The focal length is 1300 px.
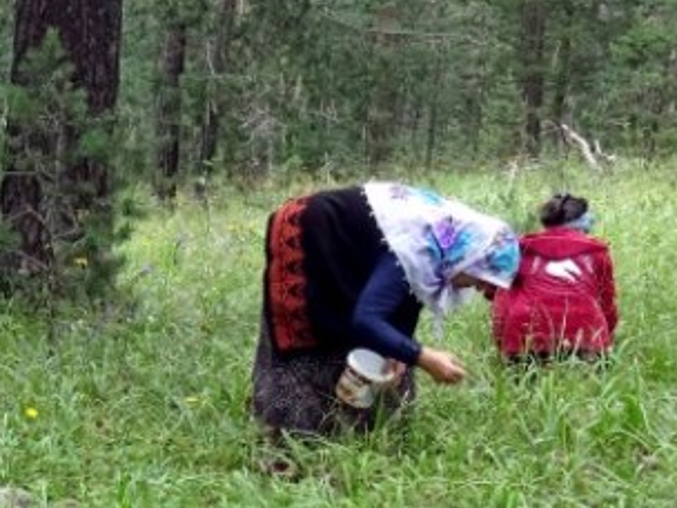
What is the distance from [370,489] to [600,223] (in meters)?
6.32

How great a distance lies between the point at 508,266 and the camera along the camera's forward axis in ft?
16.6

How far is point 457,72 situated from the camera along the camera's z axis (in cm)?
3425

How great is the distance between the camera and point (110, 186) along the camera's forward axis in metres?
7.26

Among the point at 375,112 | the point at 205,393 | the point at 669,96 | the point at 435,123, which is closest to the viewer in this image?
the point at 205,393

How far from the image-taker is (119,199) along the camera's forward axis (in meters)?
7.32

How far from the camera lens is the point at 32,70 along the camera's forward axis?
6.90 meters

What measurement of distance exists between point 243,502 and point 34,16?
14.4 feet

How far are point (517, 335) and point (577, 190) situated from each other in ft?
23.5

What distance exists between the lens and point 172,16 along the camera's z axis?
50.2 feet

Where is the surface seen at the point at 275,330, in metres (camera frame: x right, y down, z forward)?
(-0.26, 0.32, 5.33)

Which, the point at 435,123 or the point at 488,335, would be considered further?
the point at 435,123

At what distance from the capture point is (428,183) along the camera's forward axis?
15.4 m

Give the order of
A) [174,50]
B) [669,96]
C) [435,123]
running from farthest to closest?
[435,123] → [669,96] → [174,50]

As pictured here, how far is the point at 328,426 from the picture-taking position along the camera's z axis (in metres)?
5.39

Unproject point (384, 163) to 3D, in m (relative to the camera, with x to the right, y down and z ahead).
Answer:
(0.70, -1.42, 20.95)

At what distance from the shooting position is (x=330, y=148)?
18.7 m

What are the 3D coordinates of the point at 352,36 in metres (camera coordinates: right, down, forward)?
(0.17, -2.96, 18.12)

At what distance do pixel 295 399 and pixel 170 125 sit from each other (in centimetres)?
1171

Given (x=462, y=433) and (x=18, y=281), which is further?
(x=18, y=281)

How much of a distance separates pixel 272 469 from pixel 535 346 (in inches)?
67.1

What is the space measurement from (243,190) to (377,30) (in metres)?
2.51

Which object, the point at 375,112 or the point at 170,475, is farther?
the point at 375,112
